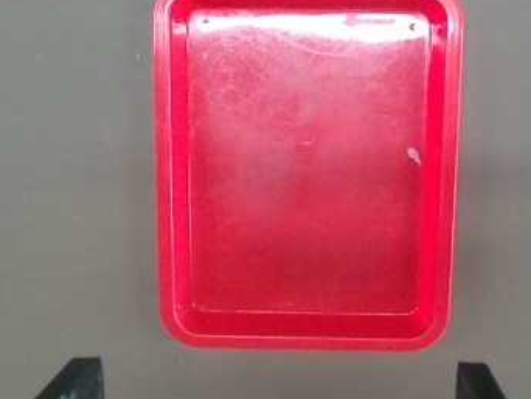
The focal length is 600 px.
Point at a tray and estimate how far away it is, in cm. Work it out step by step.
Location: (309, 90)
Edges: (157, 161), (455, 165)
Size in pixels = √((455 - 157)² + (165 - 161)²) = 298 px
True size ≈ 26.4 cm
Depth = focal length × true size / size in pixels = 600 × 26.4 / 298 = 53.2 cm
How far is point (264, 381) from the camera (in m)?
0.587
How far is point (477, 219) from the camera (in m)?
0.563
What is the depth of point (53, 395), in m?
0.128
